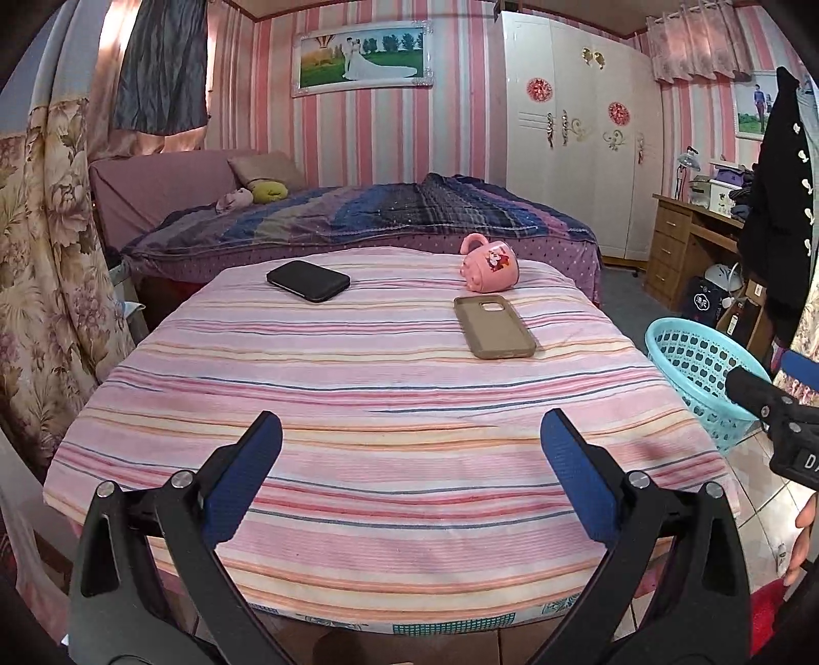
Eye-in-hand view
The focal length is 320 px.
How wide does the hand have to open to take the pink mug?
Answer:
85 millimeters
Depth of the tan phone case from the viewer?
Answer:
378 millimeters
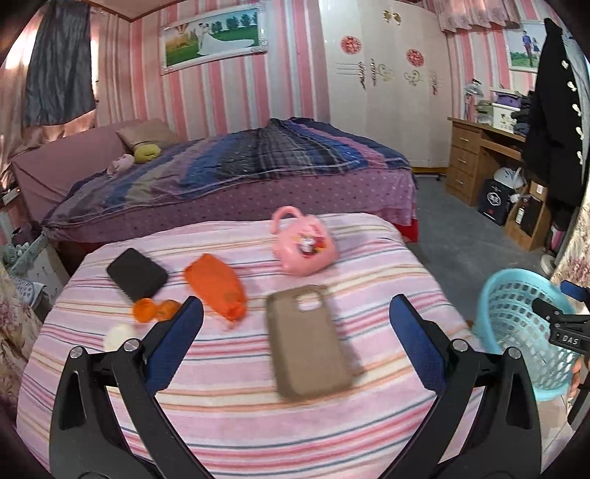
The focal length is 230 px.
How wide does the hand have to open to take the pink bag?
Answer:
79 millimeters
Depth of the pink bag from the viewer?
Answer:
294 millimeters
